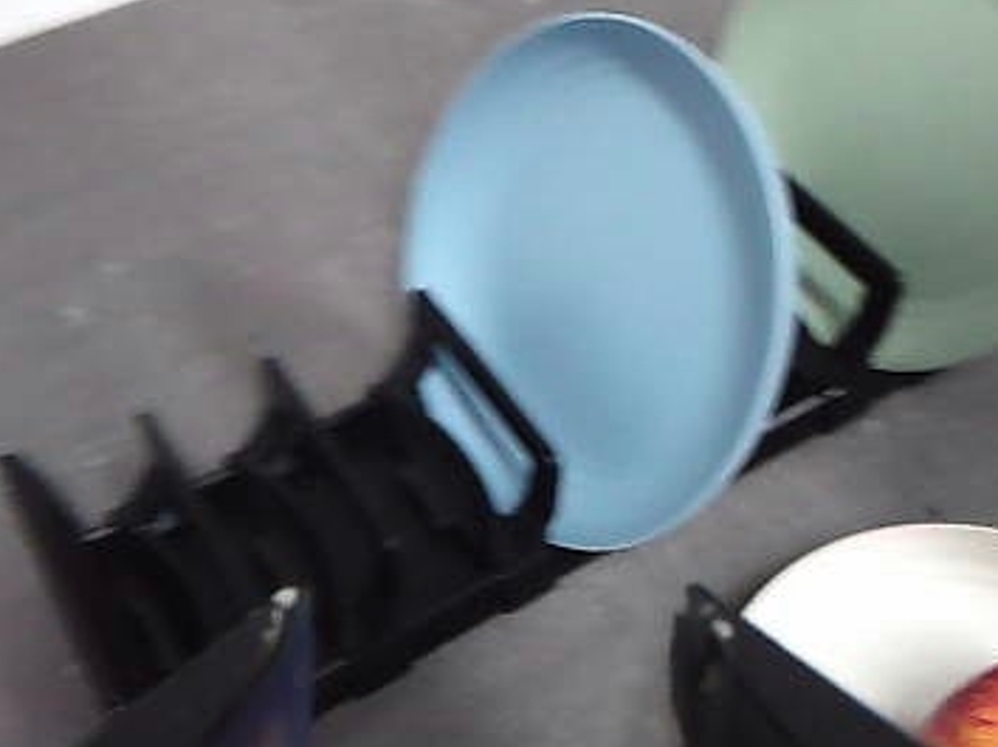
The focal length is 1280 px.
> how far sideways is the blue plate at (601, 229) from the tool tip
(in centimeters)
Estimate: 4.3cm to the right.
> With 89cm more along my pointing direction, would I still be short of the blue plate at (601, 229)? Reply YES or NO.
NO
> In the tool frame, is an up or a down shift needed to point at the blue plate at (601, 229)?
You'd move down.
